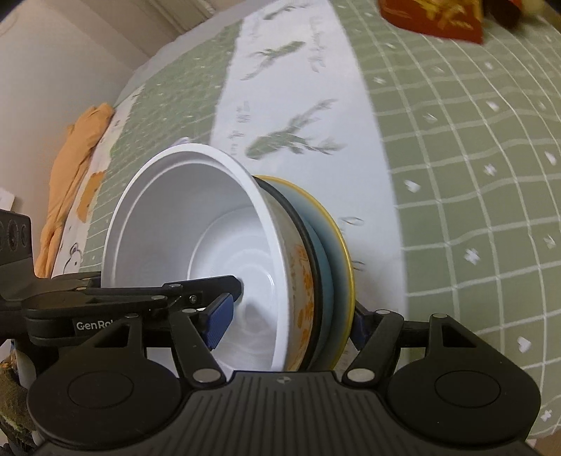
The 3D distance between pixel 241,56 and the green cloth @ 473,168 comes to 59.9cm.
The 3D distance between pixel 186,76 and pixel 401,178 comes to 74.5cm.
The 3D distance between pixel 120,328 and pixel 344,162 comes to 29.8cm.
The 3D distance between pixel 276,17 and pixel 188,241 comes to 76.6cm.
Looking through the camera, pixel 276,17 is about 56.7cm away.
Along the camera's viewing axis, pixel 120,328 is 7.1cm out.
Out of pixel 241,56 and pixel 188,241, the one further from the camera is pixel 241,56.
